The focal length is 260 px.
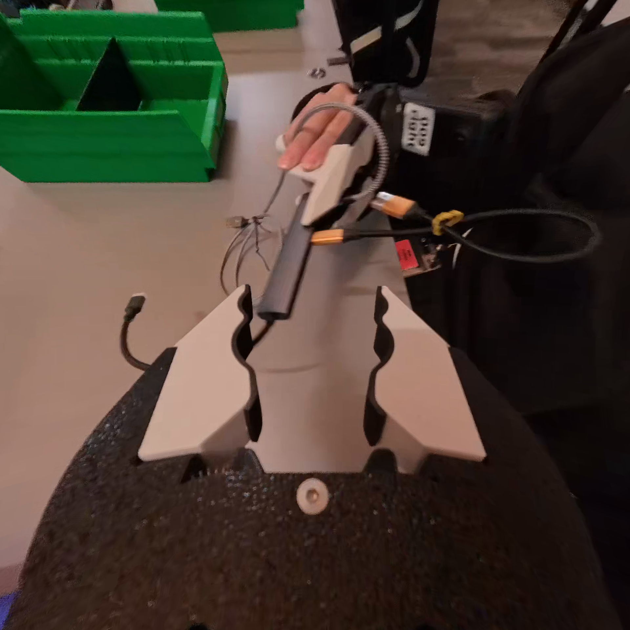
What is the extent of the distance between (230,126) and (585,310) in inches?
20.55

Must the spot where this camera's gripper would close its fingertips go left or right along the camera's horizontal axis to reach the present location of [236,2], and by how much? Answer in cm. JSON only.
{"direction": "left", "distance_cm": 15.3}

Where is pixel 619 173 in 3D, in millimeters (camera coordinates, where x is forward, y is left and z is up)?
(235, -270, 126)

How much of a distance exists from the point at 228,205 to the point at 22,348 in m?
0.287

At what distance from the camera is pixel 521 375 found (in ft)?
0.860

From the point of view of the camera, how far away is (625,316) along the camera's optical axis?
20.2 centimetres

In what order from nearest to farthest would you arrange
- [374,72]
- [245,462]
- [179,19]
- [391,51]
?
[245,462], [179,19], [391,51], [374,72]

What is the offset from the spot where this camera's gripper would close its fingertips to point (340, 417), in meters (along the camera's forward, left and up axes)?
(0.119, -0.026, -0.120)

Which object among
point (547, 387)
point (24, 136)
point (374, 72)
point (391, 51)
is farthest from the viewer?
point (374, 72)

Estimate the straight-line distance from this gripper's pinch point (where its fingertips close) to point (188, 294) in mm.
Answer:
227

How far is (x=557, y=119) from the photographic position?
296 mm

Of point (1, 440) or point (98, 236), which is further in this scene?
point (98, 236)

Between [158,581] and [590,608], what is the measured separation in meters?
0.067

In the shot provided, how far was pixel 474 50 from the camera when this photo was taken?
1921 millimetres

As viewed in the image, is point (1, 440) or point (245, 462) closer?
point (245, 462)

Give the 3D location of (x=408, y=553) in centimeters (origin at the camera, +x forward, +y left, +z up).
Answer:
(4.3, -1.5, -3.9)

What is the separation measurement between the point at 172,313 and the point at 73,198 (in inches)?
9.52

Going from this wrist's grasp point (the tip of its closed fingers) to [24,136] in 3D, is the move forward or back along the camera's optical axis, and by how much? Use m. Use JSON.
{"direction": "forward", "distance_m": 0.154}

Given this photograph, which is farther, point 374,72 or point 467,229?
point 374,72

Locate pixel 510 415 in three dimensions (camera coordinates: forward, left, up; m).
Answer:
(0.069, -0.051, -0.027)

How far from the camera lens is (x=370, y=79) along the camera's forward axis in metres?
0.979

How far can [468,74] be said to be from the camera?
180.2 cm

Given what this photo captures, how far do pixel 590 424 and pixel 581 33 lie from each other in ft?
1.961

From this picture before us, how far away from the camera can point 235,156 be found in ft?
1.343

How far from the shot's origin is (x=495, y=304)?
0.309 metres

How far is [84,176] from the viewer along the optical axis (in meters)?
0.367

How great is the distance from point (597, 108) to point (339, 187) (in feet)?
0.979
